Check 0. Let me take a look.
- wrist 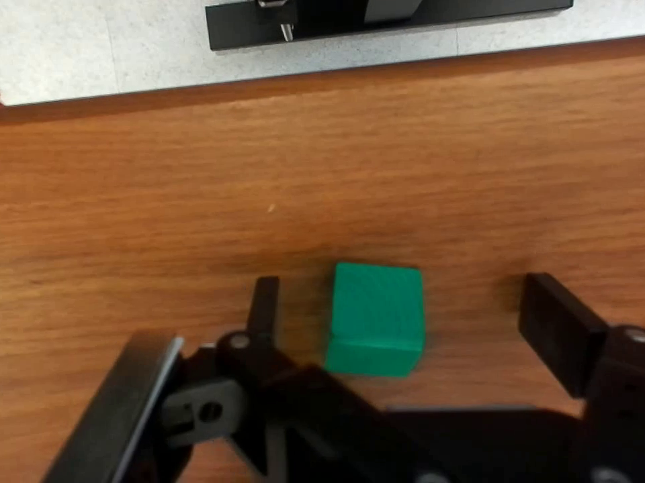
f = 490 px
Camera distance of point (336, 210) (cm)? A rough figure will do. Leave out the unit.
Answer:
16
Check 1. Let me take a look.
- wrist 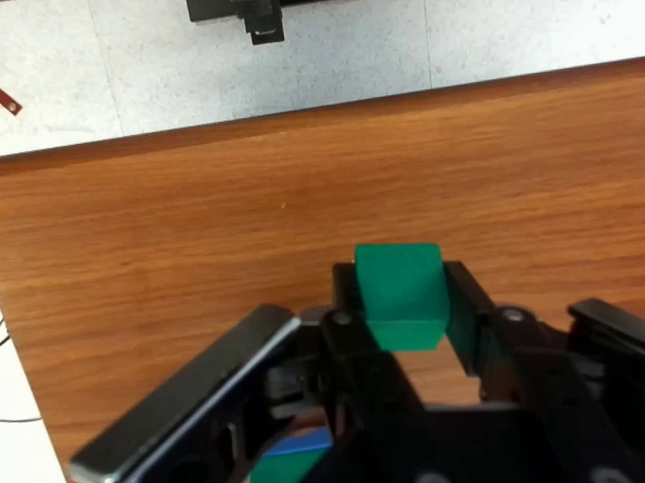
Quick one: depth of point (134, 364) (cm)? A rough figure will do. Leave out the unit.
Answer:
27
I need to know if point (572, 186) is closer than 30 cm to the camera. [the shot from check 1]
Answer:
yes
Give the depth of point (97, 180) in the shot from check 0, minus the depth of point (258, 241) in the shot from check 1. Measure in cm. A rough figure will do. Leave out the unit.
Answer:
-8
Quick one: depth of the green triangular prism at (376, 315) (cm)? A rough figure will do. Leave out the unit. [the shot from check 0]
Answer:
15
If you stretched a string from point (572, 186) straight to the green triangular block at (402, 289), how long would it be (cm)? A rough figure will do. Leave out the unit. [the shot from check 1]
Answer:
13
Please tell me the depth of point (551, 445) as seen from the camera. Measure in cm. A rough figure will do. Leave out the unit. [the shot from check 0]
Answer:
9
